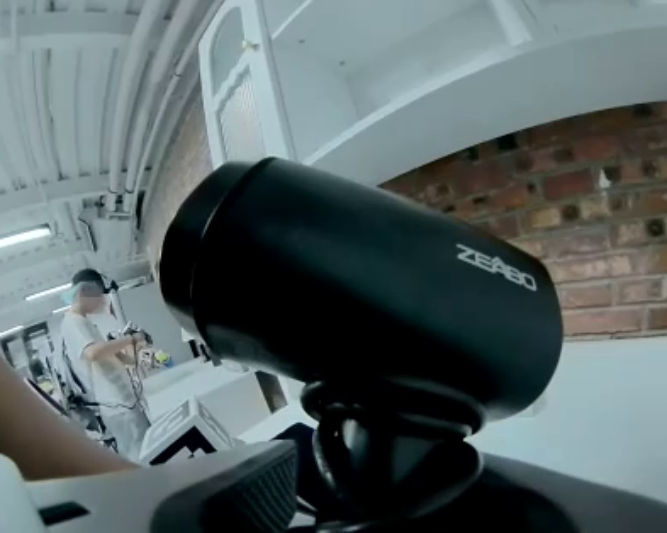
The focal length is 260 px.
which of the point at [549, 459] and the hair dryer @ [360, 314] does the camera see from farther away
Use a full sentence. In terms of distance to the camera, between the point at [549, 459] and the hair dryer @ [360, 314] the larger belongs to the point at [549, 459].
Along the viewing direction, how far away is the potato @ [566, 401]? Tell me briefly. I don't see any potato in this image.
